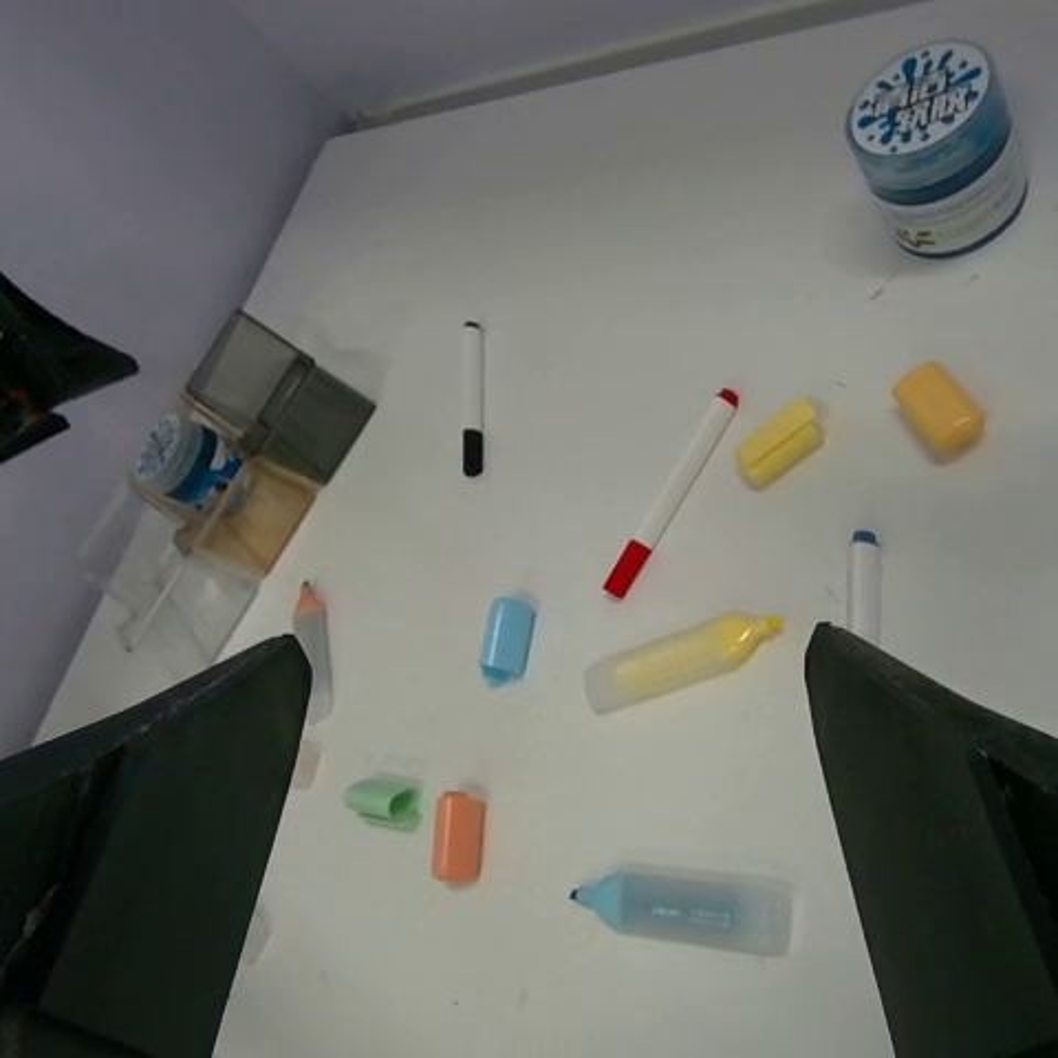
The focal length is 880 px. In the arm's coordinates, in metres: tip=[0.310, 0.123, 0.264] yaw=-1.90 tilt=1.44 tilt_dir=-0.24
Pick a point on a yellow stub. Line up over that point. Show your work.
Yellow stub: at (790, 435)
Where the gripper would land: (942, 861)
Gap right in the image ≈ -0.023 m
Gap up in the image ≈ 0.190 m
Image right, in the arm's axes = (cos(yaw), sin(yaw)) = (cos(-1.90), sin(-1.90)) = (-0.323, -0.946)
Image up, in the arm's axes = (-sin(yaw), cos(yaw)) = (0.946, -0.323)
Move = gap right × image right + gap up × image up = -0.023 × (-0.323, -0.946) + 0.190 × (0.946, -0.323) = (0.187, -0.040) m
Target = tip + move = (0.310, 0.123) + (0.187, -0.040) = (0.497, 0.083) m
Distance to move = √(0.187² + (-0.040)²) = 0.191 m
Lined up before the move (within 0.02 m)? 0.191 ≥ 0.02, so no
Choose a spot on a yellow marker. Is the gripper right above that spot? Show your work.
Yellow marker: at (946, 417)
Where the gripper would land: (942, 861)
Gap right in the image ≈ 0.046 m
Gap up in the image ≈ 0.169 m
Image right, in the arm's axes = (cos(yaw), sin(yaw)) = (cos(-1.90), sin(-1.90)) = (-0.323, -0.946)
Image up, in the arm's axes = (-sin(yaw), cos(yaw)) = (0.946, -0.323)
Move = gap right × image right + gap up × image up = 0.046 × (-0.323, -0.946) + 0.169 × (0.946, -0.323) = (0.145, -0.098) m
Target = tip + move = (0.310, 0.123) + (0.145, -0.098) = (0.455, 0.025) m
Distance to move = √(0.145² + (-0.098)²) = 0.175 m
Lined up (within 0.02 m)? 0.175 ≥ 0.02, so no
